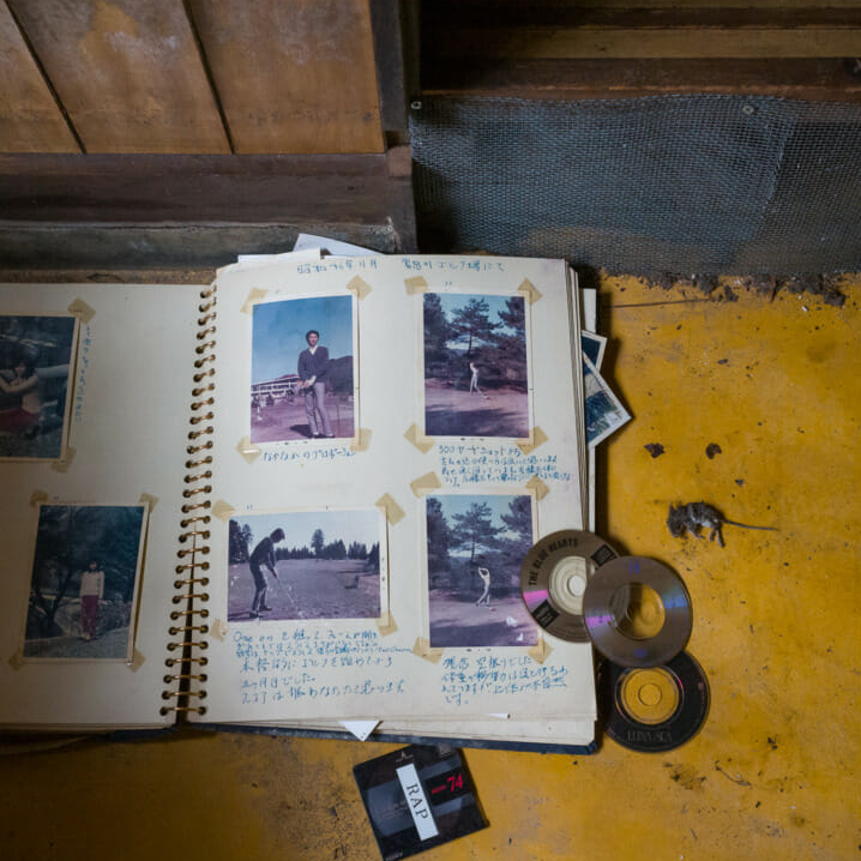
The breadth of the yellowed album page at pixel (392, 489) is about 254 millimeters.
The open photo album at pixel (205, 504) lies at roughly 686 millimeters from the camera.
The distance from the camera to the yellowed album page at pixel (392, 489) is 681 millimeters.
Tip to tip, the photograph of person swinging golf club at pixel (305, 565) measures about 102 millimeters.
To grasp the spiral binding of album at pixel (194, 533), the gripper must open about 18 millimeters.
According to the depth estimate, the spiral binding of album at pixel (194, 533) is 684 millimeters from the camera.
